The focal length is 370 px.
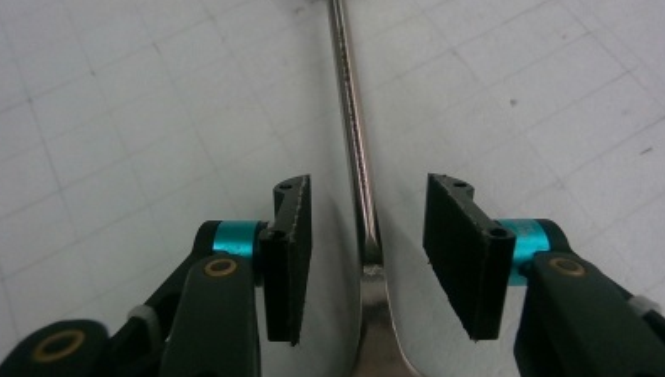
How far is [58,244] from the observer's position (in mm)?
115

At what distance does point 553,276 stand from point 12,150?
16.3 cm

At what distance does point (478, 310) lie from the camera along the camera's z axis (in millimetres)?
71

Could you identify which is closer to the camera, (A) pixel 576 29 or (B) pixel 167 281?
(B) pixel 167 281

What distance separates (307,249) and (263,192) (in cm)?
3.9

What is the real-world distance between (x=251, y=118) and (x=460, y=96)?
7.3cm

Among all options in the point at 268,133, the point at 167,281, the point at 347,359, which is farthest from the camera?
the point at 268,133

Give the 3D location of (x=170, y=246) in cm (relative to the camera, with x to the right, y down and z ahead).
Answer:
(-5.1, 1.8, 11.4)

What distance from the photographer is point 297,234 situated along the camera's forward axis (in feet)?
0.242

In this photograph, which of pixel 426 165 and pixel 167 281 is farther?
pixel 426 165

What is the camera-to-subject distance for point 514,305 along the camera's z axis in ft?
0.308

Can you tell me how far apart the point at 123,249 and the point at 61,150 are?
44mm

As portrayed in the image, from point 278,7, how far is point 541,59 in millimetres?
100

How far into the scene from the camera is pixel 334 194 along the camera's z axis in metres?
0.118

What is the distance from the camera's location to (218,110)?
128mm

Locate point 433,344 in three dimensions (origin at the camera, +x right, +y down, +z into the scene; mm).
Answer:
(29, 45, 104)

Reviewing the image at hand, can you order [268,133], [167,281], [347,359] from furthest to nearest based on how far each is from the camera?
[268,133] > [347,359] > [167,281]

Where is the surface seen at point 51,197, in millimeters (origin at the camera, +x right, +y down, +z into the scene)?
(-93, 3, 119)

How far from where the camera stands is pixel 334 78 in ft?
0.430

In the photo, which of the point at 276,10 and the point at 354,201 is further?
the point at 276,10

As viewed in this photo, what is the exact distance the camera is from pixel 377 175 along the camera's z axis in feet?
0.392

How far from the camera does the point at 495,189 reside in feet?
0.386

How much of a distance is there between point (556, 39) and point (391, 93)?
6.6 cm
